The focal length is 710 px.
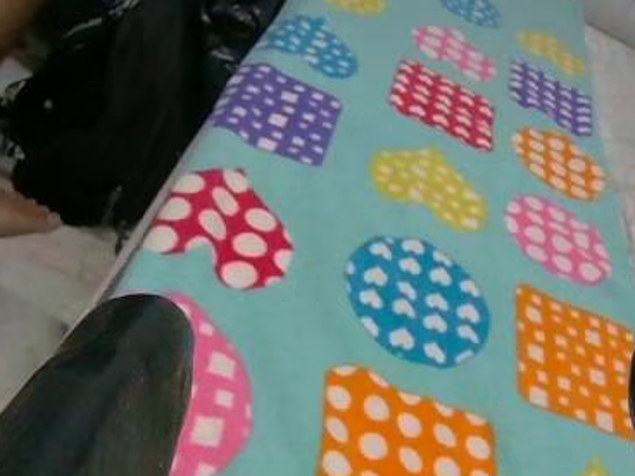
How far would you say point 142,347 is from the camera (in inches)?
3.37

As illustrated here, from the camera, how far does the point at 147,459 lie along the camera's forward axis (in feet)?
0.27

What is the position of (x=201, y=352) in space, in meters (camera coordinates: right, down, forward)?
(-0.074, 0.074, 0.452)

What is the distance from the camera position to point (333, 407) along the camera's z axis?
1.503 feet

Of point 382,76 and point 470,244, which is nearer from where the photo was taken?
point 470,244

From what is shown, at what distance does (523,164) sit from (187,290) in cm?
47.3

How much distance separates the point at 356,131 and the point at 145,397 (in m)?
0.65

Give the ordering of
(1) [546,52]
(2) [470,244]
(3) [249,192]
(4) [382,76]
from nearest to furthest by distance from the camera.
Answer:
(3) [249,192] → (2) [470,244] → (4) [382,76] → (1) [546,52]

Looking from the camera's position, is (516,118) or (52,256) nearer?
(516,118)

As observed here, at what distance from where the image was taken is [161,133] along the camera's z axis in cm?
93.1

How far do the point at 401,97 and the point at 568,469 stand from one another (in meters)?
0.46

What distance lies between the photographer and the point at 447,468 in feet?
1.49

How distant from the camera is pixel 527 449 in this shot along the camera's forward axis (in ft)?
1.61

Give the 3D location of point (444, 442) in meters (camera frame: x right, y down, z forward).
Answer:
(0.088, 0.141, 0.471)

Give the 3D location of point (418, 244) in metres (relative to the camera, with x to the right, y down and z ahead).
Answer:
(0.090, 0.006, 0.624)

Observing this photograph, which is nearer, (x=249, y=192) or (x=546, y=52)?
(x=249, y=192)

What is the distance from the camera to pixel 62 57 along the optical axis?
3.300ft

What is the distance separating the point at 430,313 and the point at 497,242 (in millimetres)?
149

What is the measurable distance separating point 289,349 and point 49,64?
72.4 centimetres

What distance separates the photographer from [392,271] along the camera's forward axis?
22.95 inches

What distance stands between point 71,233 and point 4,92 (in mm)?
284

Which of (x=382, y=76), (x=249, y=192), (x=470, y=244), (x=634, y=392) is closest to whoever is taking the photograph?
(x=634, y=392)

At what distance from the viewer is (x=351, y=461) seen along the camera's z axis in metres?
0.43
